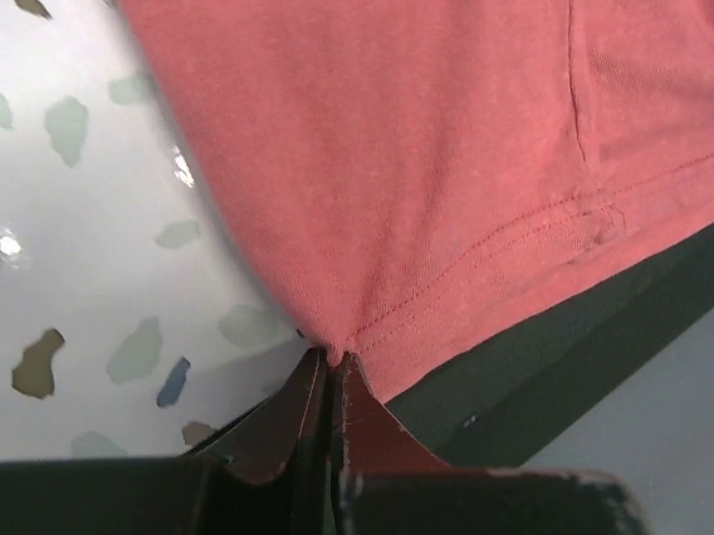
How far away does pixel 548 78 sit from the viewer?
157 millimetres

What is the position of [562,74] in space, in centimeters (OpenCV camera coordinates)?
(6.7, -6.3, 16.0)

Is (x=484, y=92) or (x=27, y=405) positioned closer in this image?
(x=27, y=405)

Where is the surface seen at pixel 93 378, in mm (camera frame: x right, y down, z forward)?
(-69, 29, 128)

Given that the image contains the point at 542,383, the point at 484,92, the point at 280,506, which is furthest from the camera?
the point at 542,383

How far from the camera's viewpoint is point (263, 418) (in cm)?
9.0

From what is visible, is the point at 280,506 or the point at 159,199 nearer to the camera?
the point at 280,506

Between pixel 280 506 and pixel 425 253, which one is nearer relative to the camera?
pixel 280 506

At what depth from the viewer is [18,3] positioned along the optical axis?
9.7 cm

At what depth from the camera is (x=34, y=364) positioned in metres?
0.120

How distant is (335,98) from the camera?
132 mm

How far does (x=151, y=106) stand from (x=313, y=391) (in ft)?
0.247

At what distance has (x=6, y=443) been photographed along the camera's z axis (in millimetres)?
123

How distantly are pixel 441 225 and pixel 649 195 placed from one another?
9.5 cm

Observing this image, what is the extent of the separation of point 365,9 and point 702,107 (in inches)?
5.72

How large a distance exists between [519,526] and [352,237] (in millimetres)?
117

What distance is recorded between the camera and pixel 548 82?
0.517 ft

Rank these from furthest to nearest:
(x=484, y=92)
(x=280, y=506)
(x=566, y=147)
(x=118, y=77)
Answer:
(x=566, y=147)
(x=484, y=92)
(x=118, y=77)
(x=280, y=506)

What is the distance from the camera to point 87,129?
11.0 cm

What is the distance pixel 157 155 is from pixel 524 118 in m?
0.110

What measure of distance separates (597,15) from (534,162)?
51 mm

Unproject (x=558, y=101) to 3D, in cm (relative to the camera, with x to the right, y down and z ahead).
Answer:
(6.7, -5.5, 16.2)

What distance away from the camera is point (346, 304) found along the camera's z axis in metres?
0.147
